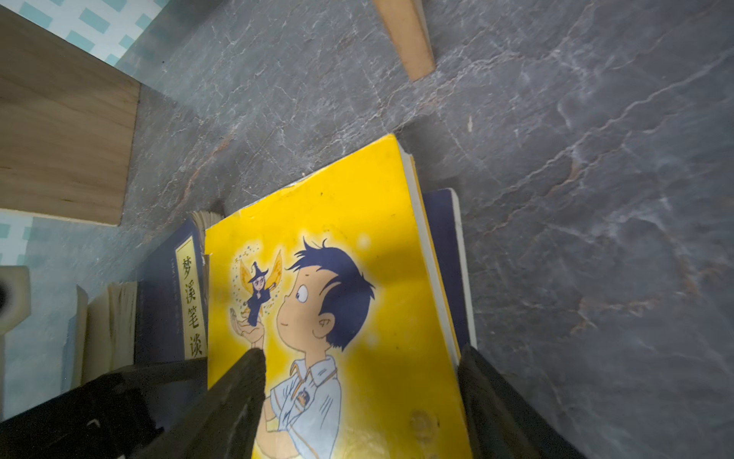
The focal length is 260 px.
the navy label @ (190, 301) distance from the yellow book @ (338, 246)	14.3 centimeters.
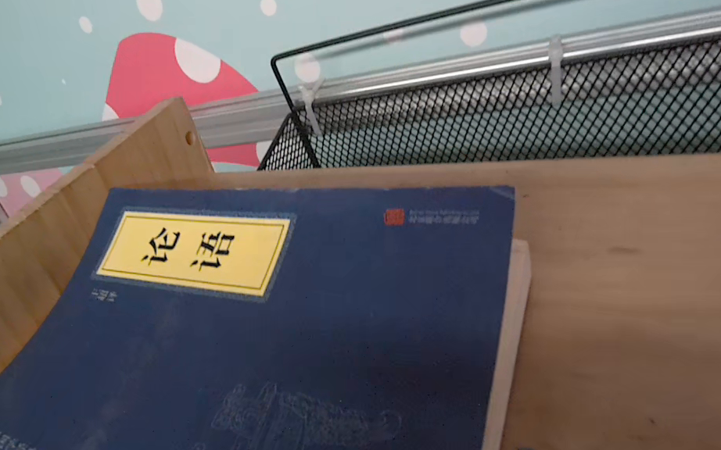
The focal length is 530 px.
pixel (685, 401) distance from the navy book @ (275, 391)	10.4 centimeters.
